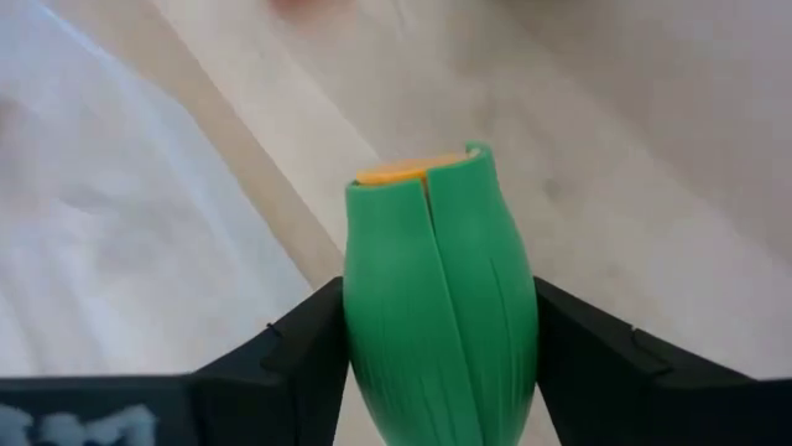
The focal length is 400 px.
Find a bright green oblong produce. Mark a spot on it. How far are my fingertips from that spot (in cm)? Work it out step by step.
Where the fingertips would meet: pixel (436, 292), depth ≈ 10.9 cm
Bright green oblong produce: pixel (438, 279), depth ≈ 7.5 cm
Ahead = object depth - fingertip depth = 7.5 - 10.9 = -3.4 cm
Right of the fingertips ≈ -0.3 cm
Down from the fingertips ≈ -0.8 cm
Straight-line distance = √(ahead² + right² + down²) = √((-3.4)² + (-0.3)² + (-0.8)²) = 3.5 cm
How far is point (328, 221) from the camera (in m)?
0.212
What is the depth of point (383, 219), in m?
0.078
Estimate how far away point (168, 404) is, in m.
0.035
